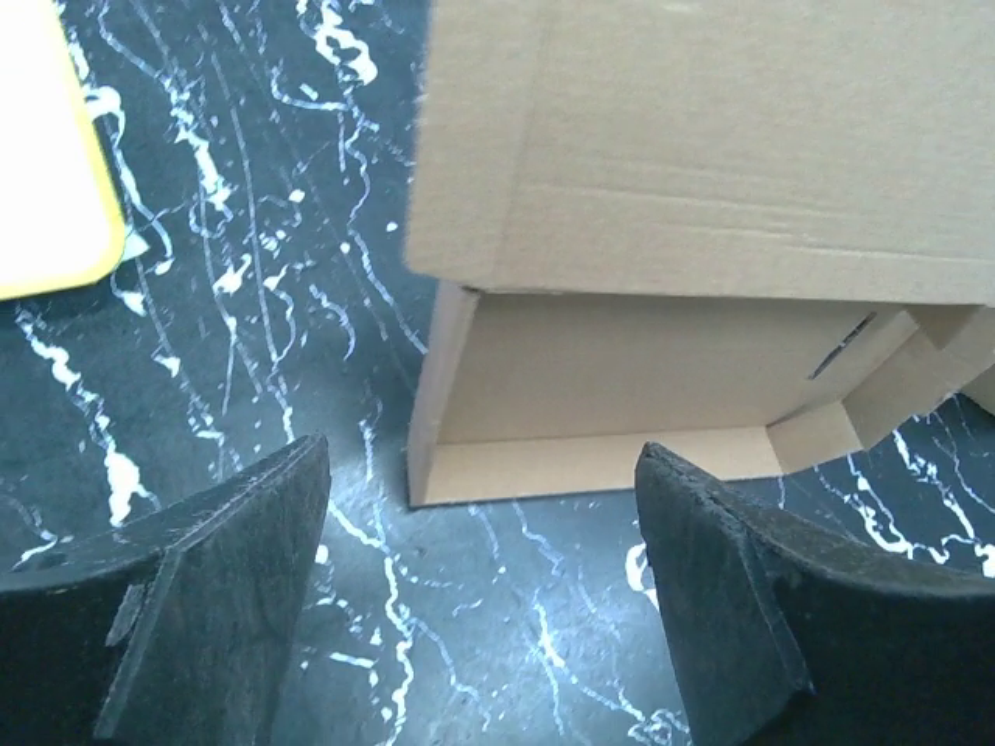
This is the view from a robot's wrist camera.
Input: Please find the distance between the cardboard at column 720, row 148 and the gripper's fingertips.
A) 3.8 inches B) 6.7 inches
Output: A
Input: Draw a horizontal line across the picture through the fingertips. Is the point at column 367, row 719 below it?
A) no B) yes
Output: B
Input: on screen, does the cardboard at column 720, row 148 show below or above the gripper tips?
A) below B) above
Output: B
